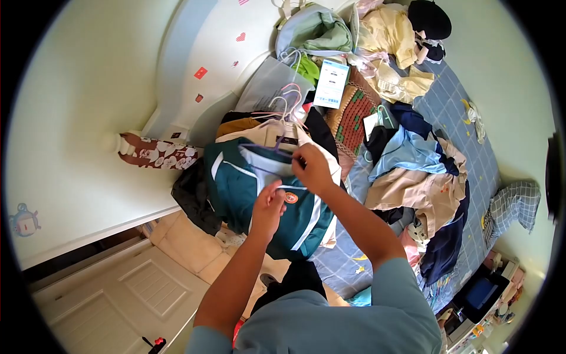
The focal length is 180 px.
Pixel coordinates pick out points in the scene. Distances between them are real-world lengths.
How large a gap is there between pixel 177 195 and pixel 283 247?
60.8cm

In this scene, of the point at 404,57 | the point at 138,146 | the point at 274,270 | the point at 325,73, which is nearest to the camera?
the point at 138,146

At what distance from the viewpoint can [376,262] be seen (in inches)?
13.13

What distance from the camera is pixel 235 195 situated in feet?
2.078

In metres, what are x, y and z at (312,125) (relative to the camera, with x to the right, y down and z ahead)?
(0.098, -0.177, 0.586)

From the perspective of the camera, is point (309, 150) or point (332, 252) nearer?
point (309, 150)

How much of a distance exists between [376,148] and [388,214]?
0.323m

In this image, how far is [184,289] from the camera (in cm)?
121.4

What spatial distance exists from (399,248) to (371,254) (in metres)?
0.067

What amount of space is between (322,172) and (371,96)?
0.490 meters

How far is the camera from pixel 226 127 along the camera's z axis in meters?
0.564

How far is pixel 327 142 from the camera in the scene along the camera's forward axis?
24.27 inches

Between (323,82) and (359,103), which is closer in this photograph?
(323,82)

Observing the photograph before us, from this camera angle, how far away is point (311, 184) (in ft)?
1.410

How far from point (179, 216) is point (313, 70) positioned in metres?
1.611

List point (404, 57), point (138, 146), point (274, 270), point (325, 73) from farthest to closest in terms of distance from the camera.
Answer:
point (274, 270) → point (404, 57) → point (325, 73) → point (138, 146)

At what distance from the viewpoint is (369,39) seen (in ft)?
1.995

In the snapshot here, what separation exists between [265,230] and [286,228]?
13.40 inches

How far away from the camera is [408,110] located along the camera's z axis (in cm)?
68.5

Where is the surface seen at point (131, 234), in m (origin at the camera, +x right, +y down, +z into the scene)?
(-1.736, 0.641, 1.466)

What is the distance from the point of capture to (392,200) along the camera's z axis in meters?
0.709

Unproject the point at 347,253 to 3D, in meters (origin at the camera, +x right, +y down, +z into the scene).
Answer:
(0.318, 0.370, 0.807)

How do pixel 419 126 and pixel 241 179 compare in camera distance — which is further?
pixel 419 126
